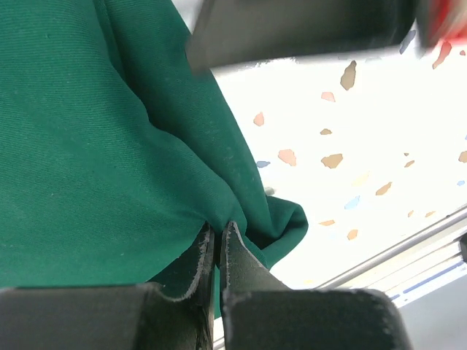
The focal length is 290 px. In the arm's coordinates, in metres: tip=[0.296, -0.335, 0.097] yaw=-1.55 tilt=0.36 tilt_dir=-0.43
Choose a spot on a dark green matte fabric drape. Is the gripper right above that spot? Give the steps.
Dark green matte fabric drape: at (107, 192)
Where the gripper would land: (209, 156)
Error right in the image ≈ -0.057 m
Error up in the image ≈ 0.016 m, after correcting for the viewing angle (in raw pixels, the point is below the landing spot)
Image right, in the arm's axes = (cos(yaw), sin(yaw)) = (cos(-1.55), sin(-1.55)) = (0.021, -1.000)
Image up, in the arm's axes = (-sin(yaw), cos(yaw)) = (1.000, 0.021)
Move = error right × image right + error up × image up = -0.057 × (0.021, -1.000) + 0.016 × (1.000, 0.021) = (0.015, 0.057) m
Goal = tip + move = (0.296, -0.335) + (0.015, 0.057) = (0.311, -0.278) m
Length of the move = √(0.015² + 0.057²) = 0.059 m
Lined up (within 0.02 m)? 0.059 ≥ 0.02, so no
